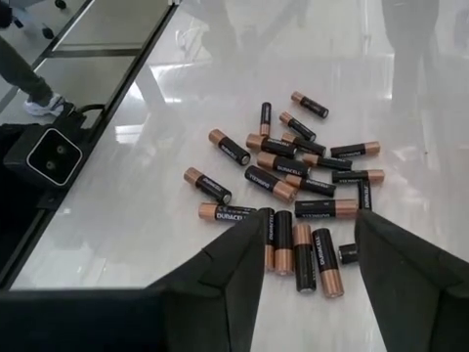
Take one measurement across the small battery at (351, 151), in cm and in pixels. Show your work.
True span ≈ 4.3 cm
Endpoints: (330, 154), (380, 147)
Span in the image = √((380 − 330)² + (154 − 147)²) = 50 px
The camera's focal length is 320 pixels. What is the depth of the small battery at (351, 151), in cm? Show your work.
Depth = focal length × true span ÷ span in the image = 320 × 4.3 ÷ 50 = 27.5 cm
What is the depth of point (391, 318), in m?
0.081
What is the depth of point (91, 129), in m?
0.351
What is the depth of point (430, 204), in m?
0.249
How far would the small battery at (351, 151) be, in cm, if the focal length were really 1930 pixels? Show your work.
Depth = focal length × true span ÷ span in the image = 1930 × 4.3 ÷ 50 = 166.0 cm
